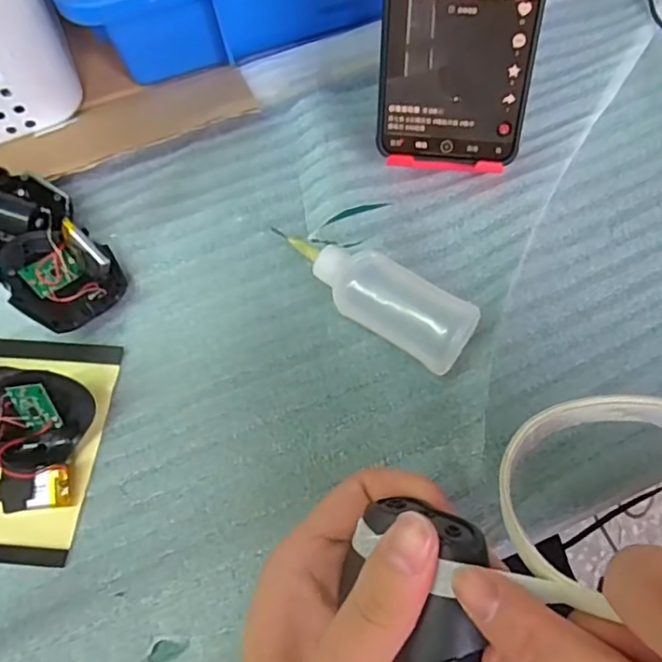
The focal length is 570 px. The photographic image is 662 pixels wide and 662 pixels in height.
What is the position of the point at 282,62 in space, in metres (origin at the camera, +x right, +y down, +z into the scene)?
(-0.032, -0.183, 0.389)

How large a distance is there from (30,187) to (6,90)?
0.072 metres

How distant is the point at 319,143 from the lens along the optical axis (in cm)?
35.0

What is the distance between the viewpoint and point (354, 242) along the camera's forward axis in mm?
316

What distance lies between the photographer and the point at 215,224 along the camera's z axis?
339 mm

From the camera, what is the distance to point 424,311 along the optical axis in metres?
0.273

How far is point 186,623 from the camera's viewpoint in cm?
25.0

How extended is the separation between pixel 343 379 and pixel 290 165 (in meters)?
0.142

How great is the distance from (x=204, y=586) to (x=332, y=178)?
0.224m

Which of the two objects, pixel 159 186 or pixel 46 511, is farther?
pixel 159 186

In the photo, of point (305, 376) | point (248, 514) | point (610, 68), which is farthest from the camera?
point (610, 68)

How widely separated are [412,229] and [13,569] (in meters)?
0.256

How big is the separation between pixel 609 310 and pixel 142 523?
10.06 inches

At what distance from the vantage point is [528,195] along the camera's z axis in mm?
315

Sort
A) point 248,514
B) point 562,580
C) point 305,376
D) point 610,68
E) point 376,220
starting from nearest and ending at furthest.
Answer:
1. point 562,580
2. point 248,514
3. point 305,376
4. point 376,220
5. point 610,68

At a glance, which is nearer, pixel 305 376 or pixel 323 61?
pixel 305 376

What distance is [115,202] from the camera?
0.350 m

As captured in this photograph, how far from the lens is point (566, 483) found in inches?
10.18

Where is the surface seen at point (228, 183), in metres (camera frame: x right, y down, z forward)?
(-0.061, -0.090, 0.350)

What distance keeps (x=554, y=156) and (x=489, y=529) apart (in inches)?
8.55

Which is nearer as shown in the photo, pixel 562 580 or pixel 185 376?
pixel 562 580

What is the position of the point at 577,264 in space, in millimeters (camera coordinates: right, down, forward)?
(137, -37, 307)

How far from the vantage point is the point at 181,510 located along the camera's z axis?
0.880 feet
